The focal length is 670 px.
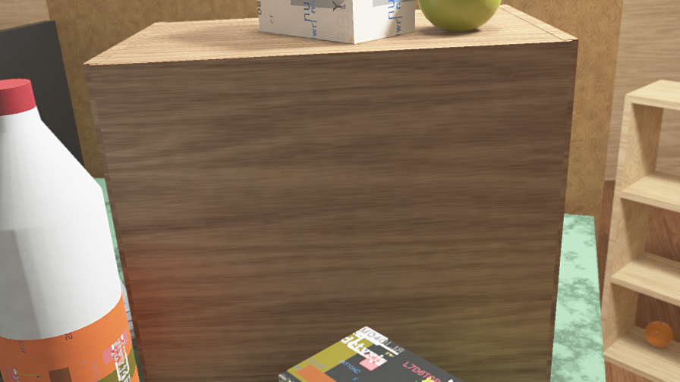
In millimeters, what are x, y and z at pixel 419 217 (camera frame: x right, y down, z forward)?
(62, 20, 524)

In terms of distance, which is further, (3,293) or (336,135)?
(336,135)

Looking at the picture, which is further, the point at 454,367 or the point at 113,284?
the point at 454,367

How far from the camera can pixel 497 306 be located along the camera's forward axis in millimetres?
555

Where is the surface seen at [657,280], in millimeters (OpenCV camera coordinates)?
(832, 234, 1756)

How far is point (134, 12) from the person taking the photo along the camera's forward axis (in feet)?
3.45

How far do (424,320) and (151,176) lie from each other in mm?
250

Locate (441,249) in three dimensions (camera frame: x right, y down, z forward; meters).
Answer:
(0.081, 0.047, 0.535)

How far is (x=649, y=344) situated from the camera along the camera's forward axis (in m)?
1.91

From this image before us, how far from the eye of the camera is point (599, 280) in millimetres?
2281

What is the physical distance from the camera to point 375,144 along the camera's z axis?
50.2cm

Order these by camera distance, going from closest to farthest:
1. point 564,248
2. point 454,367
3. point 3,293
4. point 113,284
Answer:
1. point 3,293
2. point 113,284
3. point 454,367
4. point 564,248

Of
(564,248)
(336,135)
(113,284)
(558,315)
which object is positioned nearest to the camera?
(113,284)

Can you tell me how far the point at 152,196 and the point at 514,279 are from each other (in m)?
0.30

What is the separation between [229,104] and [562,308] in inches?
17.04

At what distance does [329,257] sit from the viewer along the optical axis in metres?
0.54

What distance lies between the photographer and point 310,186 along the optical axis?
20.23 inches

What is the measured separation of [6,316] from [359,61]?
0.29 metres

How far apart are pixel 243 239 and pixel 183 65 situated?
0.14 m

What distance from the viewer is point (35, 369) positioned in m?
0.44

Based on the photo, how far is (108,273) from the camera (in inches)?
17.83

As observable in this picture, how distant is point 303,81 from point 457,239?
0.574 ft

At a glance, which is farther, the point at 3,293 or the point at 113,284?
the point at 113,284
